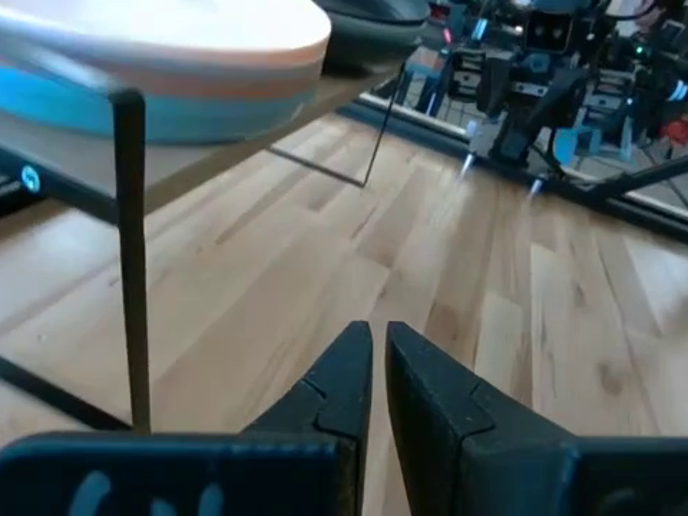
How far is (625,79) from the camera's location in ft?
1.515

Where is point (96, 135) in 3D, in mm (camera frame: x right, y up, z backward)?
(-90, 45, -168)

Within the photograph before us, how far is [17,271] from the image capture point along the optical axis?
1.000 feet

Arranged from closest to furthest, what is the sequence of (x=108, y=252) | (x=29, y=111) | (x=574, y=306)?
(x=29, y=111), (x=108, y=252), (x=574, y=306)

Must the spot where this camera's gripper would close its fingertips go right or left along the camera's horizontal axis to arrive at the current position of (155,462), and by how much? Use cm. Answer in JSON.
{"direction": "left", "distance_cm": 2.3}

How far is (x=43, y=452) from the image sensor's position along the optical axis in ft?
0.112

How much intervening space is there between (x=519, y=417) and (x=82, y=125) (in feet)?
0.553

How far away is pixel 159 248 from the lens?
0.363m

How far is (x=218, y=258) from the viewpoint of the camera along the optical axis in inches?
14.65

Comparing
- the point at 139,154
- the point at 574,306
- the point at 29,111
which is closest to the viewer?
the point at 139,154

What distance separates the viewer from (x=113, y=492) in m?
0.035

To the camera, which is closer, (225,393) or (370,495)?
(370,495)

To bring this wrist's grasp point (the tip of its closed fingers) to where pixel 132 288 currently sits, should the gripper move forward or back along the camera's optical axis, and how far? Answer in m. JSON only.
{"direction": "forward", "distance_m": 0.051}

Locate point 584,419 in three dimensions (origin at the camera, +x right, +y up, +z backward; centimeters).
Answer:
(17.0, -11.5, -32.8)

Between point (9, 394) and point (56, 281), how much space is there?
0.093 m

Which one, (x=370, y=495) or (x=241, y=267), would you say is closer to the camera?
(x=370, y=495)

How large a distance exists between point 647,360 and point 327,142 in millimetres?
449

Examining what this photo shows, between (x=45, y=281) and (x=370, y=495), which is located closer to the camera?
(x=370, y=495)

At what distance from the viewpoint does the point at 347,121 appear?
29.27 inches

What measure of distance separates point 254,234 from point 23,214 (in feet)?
0.584

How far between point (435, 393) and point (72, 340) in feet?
0.880

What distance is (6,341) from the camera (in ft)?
0.849

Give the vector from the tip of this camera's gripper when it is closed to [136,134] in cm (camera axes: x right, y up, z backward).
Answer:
(-6.7, 5.5, -2.1)

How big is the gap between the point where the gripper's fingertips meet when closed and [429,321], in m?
0.274

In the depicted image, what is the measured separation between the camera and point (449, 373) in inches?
3.05

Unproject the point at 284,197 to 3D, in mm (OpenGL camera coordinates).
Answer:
(-62, 63, -482)

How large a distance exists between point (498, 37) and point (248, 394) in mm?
451
